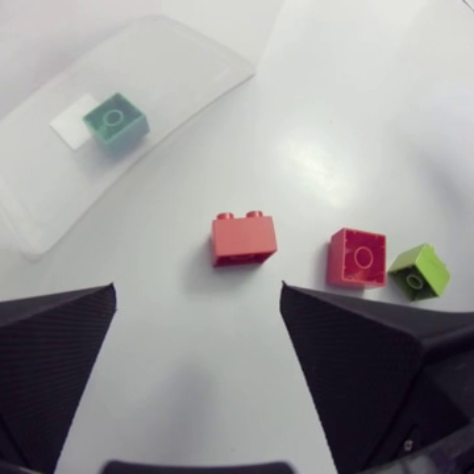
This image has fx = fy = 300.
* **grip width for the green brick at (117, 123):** 1.3 inches.
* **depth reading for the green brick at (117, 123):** 7.0 inches.
